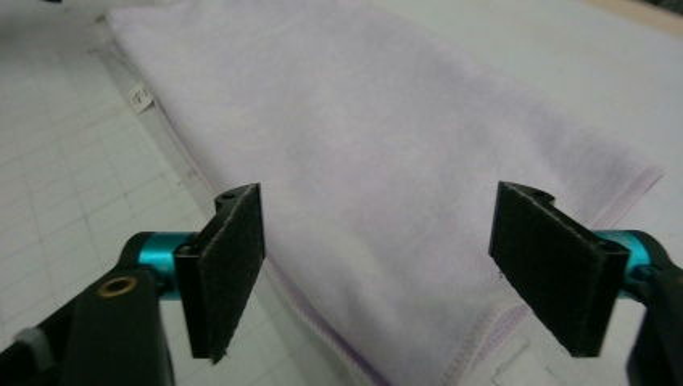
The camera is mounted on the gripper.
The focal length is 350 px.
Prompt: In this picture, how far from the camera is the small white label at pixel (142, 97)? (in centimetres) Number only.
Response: 26.0

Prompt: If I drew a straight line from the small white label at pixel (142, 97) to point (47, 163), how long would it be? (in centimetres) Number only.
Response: 7.5

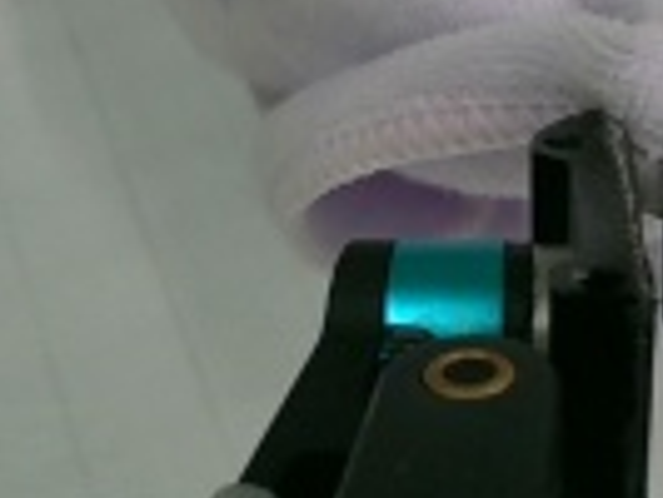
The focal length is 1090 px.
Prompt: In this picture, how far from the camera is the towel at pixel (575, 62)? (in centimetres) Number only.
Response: 12.7

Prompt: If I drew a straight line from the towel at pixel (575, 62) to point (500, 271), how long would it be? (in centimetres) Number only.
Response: 5.1

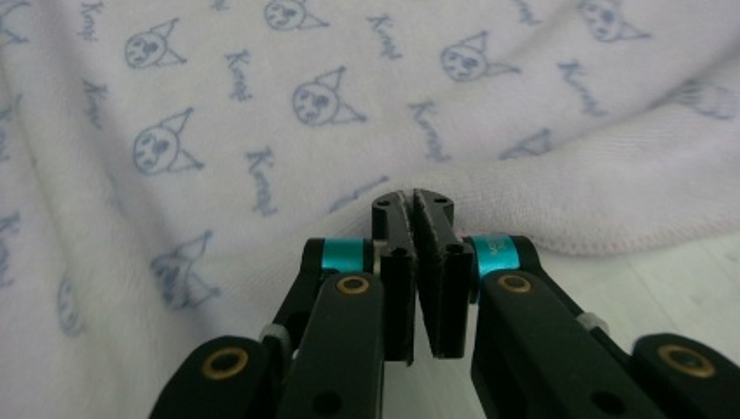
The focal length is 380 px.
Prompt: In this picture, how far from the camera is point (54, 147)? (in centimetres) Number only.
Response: 13.8

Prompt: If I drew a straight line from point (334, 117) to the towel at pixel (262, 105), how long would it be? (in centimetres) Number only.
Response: 2.8

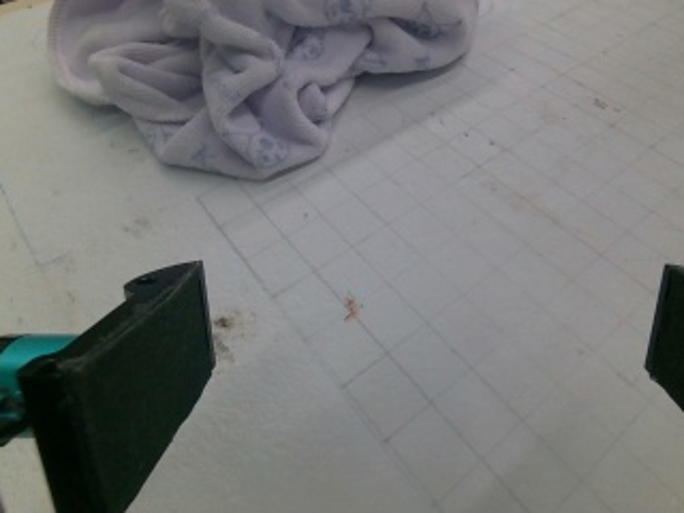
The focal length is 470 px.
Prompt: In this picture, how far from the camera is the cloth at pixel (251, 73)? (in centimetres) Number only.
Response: 21.4

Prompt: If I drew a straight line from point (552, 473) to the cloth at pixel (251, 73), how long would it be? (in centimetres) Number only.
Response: 19.9

